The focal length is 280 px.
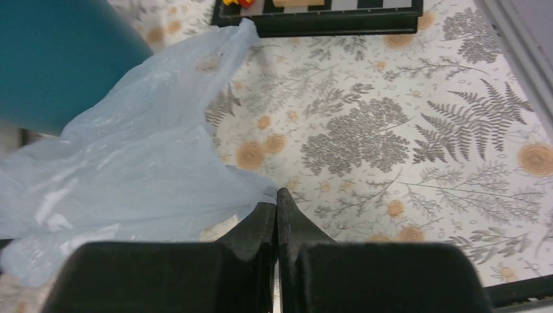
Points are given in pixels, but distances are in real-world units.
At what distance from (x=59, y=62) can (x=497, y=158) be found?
0.52 meters

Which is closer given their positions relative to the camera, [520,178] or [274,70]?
[520,178]

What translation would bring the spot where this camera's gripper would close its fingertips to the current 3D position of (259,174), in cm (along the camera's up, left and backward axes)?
(-0.3, 2.7, -26.4)

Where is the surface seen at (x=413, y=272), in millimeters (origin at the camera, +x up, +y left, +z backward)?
(-12, -15, -31)

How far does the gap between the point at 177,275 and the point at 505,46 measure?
0.49 meters

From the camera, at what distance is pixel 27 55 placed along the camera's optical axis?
274 millimetres

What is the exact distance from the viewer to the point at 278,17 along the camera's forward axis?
1.392ft

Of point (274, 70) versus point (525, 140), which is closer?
point (525, 140)

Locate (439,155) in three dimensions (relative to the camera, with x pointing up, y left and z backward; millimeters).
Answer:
(5, -207, -362)

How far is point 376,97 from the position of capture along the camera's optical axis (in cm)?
39.9

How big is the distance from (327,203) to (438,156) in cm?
15.5

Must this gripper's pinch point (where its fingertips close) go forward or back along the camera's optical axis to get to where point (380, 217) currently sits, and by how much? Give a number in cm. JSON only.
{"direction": "forward", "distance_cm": 21.3}

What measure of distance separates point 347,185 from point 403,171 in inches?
2.96

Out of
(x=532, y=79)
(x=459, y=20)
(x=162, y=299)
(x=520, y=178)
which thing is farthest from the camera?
(x=459, y=20)

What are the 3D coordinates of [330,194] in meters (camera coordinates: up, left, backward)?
(-0.047, -0.070, -0.384)

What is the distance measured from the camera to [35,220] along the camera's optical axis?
33.0 cm

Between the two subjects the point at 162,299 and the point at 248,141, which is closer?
the point at 162,299

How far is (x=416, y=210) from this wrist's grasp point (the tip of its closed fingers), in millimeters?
272

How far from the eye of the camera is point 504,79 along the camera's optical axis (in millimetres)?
364

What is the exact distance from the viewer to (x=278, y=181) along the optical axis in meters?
0.41

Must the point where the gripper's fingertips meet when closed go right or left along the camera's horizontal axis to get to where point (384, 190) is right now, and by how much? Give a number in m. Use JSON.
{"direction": "right", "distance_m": 0.139}

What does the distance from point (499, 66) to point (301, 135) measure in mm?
278

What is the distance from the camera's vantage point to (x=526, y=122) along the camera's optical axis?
34.7 cm

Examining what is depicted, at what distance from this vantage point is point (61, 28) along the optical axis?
293mm

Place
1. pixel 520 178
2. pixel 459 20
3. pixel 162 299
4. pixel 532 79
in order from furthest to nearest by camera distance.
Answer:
1. pixel 459 20
2. pixel 532 79
3. pixel 520 178
4. pixel 162 299

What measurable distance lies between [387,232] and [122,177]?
0.34 metres

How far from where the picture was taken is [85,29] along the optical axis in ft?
1.05
